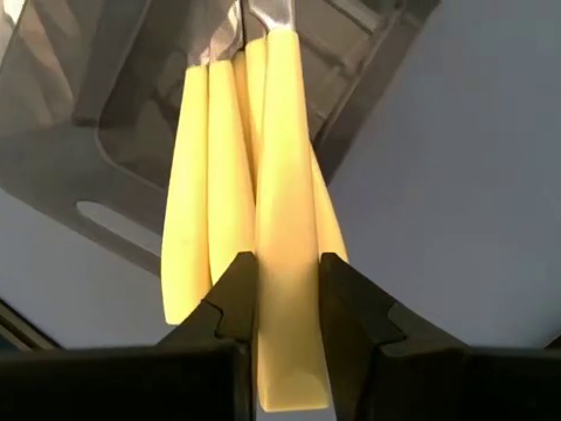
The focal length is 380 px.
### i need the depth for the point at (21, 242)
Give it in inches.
9.2

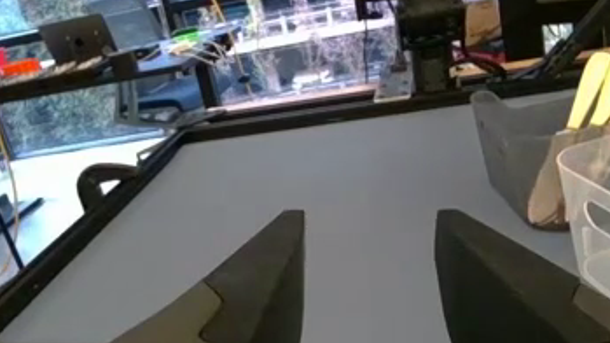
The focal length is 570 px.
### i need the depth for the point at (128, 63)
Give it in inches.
85.6

